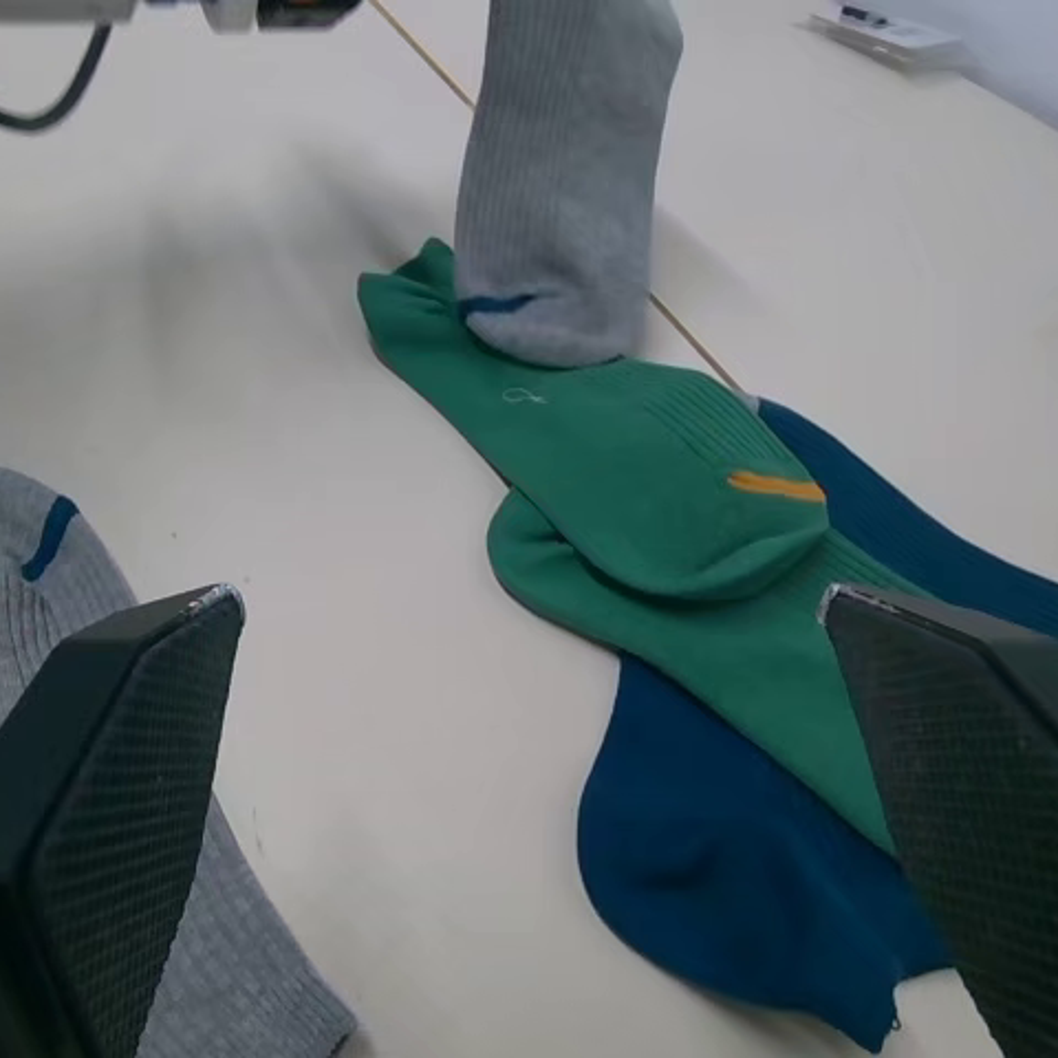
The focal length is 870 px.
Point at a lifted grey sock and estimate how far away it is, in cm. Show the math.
Pixel: (571, 153)
Opposite edges: (464, 164), (652, 189)
Apparent size = √((652 − 464)² + (189 − 164)²) = 190 px
Actual size ≈ 7.6 cm
Depth = focal length × actual size / apparent size = 870 × 7.6 / 190 = 34.8 cm
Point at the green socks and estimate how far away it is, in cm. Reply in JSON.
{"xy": [646, 474], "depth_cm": 28.3}
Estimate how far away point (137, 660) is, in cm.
7.4
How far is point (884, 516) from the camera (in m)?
0.30
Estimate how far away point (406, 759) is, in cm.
22.6
